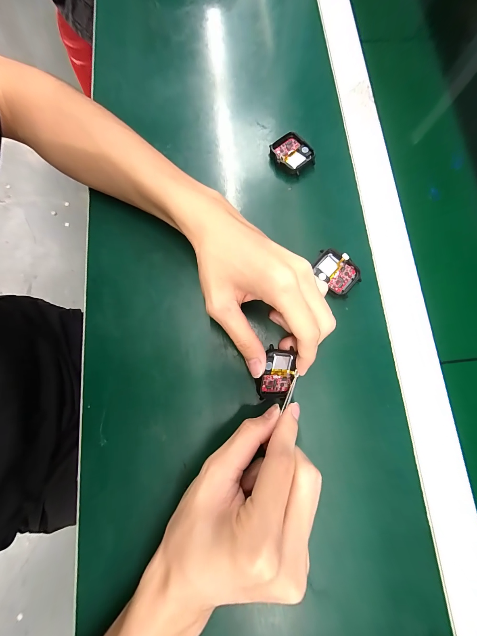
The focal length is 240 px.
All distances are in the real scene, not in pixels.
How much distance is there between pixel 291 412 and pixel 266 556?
88mm

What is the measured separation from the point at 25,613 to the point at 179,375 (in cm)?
124.3

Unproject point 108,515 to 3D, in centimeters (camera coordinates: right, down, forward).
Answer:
(-11.5, 17.5, 21.3)

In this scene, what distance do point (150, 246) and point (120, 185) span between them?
0.193ft

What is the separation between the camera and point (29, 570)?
2.663 ft

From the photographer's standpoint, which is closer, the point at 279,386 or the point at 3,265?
the point at 279,386

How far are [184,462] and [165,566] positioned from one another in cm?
6.7

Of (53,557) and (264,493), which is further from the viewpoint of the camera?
(53,557)

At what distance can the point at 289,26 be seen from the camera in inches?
12.54

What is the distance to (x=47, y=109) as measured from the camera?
22.2cm

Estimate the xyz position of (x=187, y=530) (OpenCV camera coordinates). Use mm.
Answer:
(-33, 138, 156)

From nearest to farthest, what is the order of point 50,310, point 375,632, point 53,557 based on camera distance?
point 375,632, point 50,310, point 53,557

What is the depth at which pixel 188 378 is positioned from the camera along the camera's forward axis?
0.23 metres

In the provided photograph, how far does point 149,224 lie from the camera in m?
0.26

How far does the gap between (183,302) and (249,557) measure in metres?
0.19

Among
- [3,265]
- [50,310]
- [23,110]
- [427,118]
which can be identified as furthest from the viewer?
[3,265]

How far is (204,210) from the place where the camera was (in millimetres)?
205

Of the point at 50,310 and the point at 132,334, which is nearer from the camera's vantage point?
the point at 132,334

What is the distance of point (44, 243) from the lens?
1087mm

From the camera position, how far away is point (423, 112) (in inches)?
27.53

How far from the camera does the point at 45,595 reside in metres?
0.81

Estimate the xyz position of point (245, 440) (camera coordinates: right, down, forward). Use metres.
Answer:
(0.005, 0.092, 0.180)

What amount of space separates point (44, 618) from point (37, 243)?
139.0 cm
